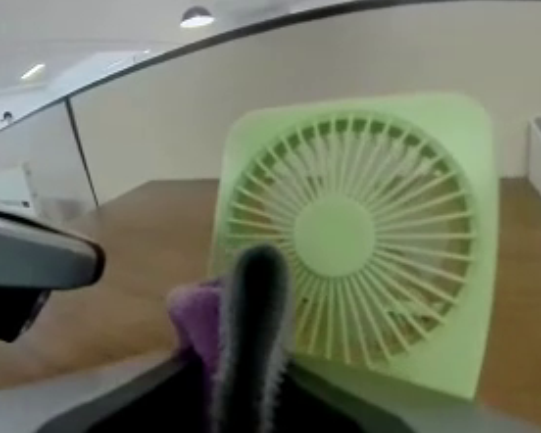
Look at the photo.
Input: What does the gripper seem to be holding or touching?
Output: It seems to be touching something soft-looking in purple and dark grey, though it's not clear what it is.
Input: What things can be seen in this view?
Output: a green fan, a brown tabletop, a pale wall or partition, ceiling lights, a fuzzy purple and grey item
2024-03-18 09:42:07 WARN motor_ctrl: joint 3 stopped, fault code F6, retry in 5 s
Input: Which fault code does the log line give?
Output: F6
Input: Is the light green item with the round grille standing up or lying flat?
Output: It is standing upright.
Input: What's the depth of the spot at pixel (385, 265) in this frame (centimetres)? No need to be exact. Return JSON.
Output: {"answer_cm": 11}
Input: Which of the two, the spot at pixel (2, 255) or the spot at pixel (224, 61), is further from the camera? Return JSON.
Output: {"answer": "spot at pixel (224, 61)"}
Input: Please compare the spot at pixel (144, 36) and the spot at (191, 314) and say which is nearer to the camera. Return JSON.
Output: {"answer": "spot at (191, 314)"}
